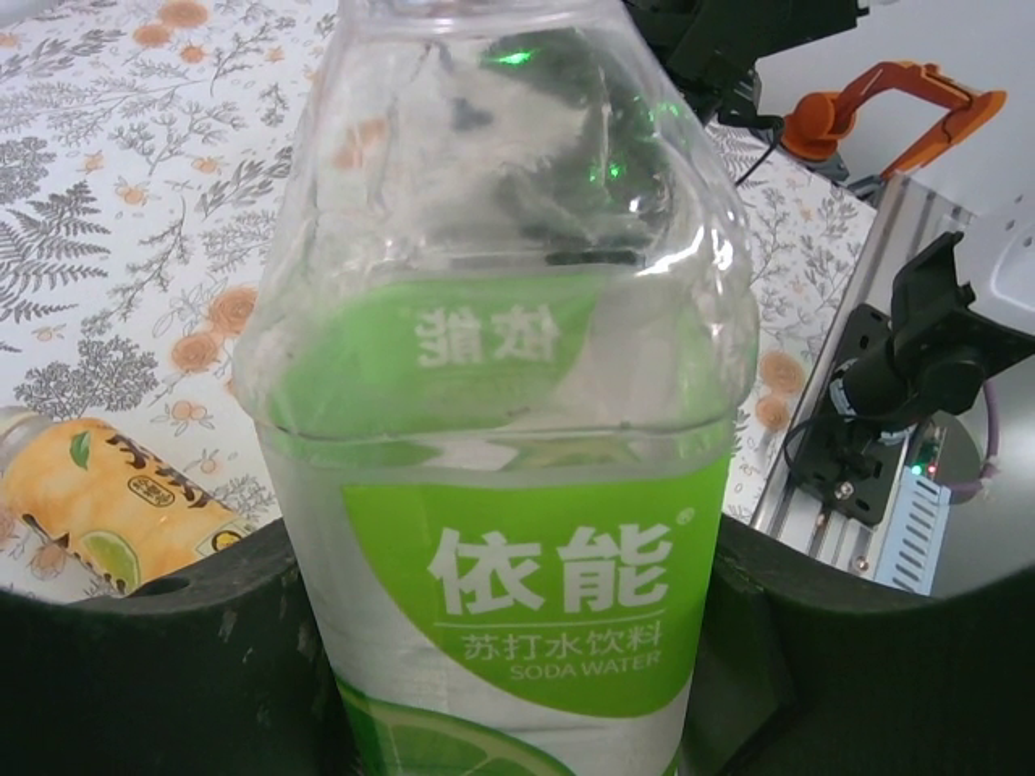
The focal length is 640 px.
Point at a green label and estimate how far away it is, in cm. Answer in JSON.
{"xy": [561, 594], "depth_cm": 7.1}
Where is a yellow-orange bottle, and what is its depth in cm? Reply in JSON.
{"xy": [99, 493], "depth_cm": 30.4}
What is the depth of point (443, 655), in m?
0.075
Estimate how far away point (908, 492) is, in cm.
47.2
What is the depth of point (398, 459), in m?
0.064
